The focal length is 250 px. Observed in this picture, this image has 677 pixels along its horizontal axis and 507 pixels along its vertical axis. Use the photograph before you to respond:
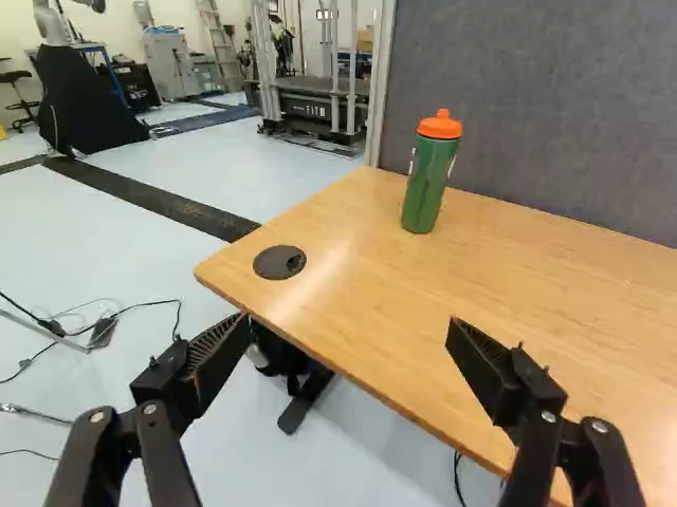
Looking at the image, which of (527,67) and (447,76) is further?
(447,76)

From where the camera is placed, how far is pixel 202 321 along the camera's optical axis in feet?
3.820

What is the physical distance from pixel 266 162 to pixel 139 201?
118.5cm

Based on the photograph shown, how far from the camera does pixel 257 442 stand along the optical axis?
824mm

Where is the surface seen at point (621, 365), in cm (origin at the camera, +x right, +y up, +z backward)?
(35.3, -13.2, -31.1)

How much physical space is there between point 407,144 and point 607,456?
2.564ft

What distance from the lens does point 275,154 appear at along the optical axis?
2809mm

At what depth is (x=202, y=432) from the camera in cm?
83.8

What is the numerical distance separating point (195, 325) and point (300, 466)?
749 millimetres

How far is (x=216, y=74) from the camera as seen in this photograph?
17.181 feet

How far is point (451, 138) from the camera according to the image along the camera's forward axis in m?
0.406

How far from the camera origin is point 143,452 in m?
0.086

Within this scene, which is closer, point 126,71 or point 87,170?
point 87,170

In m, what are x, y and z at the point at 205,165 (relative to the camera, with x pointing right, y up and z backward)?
(-1.426, 0.999, -2.536)

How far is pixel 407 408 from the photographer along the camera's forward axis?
272 millimetres

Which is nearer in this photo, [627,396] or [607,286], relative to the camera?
[627,396]

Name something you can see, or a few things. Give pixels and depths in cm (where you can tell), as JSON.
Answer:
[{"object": "light wooden tabletop", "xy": [550, 275], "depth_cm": 44.1}, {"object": "grey fabric partition", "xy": [529, 106], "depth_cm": 55.1}, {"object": "round black cable grommet", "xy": [279, 262]}, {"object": "orange cap", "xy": [439, 128], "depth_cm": 40.0}]

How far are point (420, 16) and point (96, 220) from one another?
7.500ft
